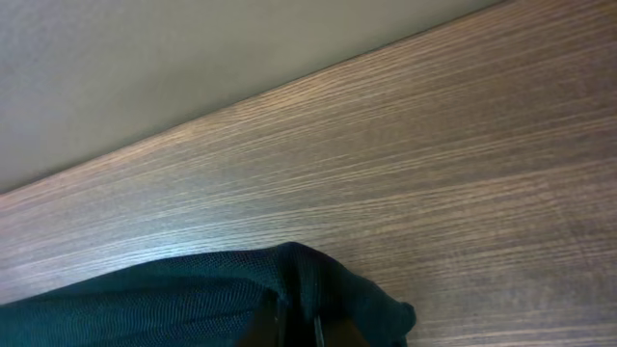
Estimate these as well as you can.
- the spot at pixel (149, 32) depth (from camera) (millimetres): 215
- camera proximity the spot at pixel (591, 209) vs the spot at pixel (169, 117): spot at pixel (591, 209)
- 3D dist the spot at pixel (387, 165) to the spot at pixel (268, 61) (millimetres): 130
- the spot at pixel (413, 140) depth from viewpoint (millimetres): 234
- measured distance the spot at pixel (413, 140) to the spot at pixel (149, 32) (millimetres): 203
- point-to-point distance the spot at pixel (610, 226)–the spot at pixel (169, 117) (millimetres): 345
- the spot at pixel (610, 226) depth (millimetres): 180
